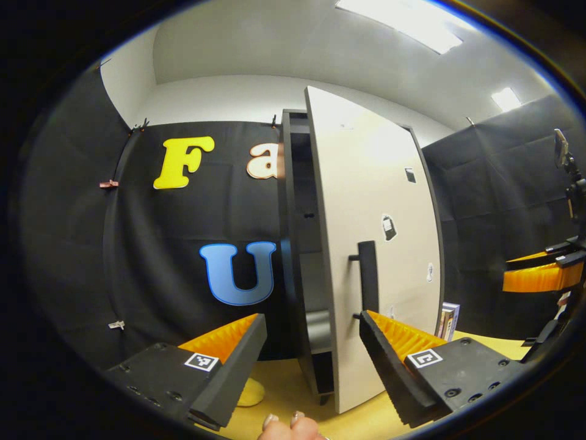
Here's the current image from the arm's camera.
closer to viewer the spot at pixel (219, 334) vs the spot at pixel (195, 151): the spot at pixel (219, 334)
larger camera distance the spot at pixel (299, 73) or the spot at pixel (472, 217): the spot at pixel (299, 73)
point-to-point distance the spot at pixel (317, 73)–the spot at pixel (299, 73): 16.9 cm
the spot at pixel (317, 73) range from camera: 136.3 cm
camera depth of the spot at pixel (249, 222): 83.7 cm
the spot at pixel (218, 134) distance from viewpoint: 91.3 cm
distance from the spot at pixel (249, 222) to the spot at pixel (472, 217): 133.6 cm
